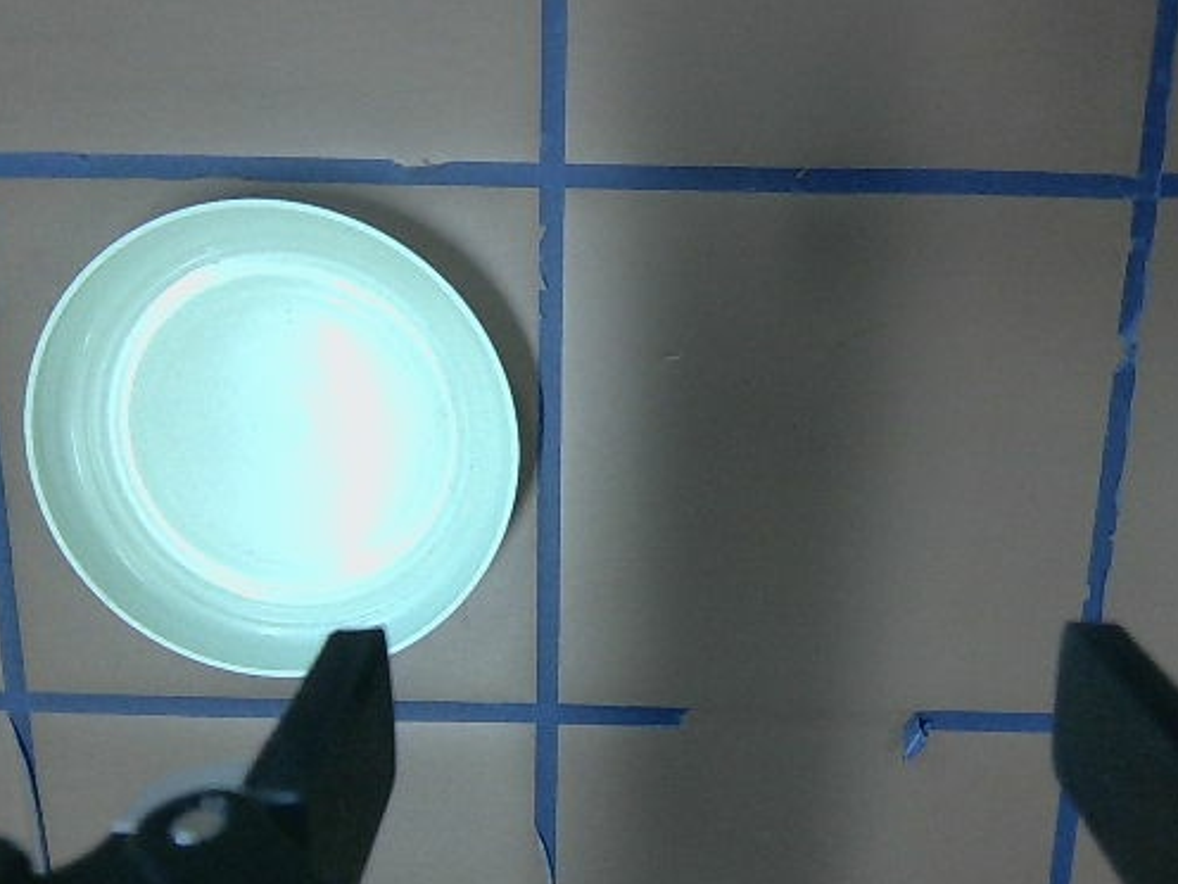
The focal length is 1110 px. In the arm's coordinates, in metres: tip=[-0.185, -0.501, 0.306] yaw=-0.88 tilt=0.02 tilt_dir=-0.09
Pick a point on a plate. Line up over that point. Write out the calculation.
Plate: at (271, 419)
Spot straight below the gripper: (676, 343)
Gap right in the picture: about -0.169 m
Gap up in the picture: about -0.028 m
Picture right, in the arm's axes = (cos(yaw), sin(yaw)) = (cos(-0.88), sin(-0.88)) = (0.637, -0.771)
Picture up, in the arm's axes = (-sin(yaw), cos(yaw)) = (0.771, 0.637)
Move = gap right * picture right + gap up * picture up = -0.169 * (0.637, -0.771) + (-0.028) * (0.771, 0.637) = (-0.129, 0.112) m
Goal = tip + move = (-0.185, -0.501) + (-0.129, 0.112) = (-0.314, -0.389) m
Distance to move = sqrt((-0.129)^2 + 0.112^2) = 0.171 m
Lined up before the move (within 0.02 m)? 0.171 >= 0.02, so no
